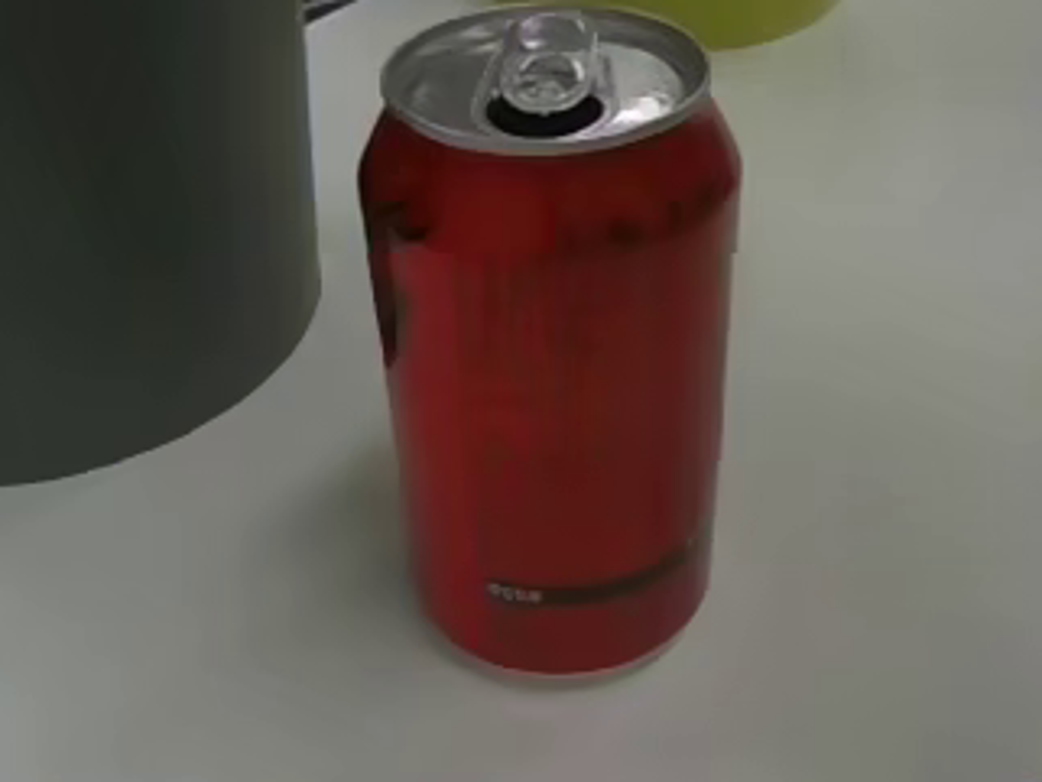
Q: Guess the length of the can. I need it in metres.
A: 0.129 m
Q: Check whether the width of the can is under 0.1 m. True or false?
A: true
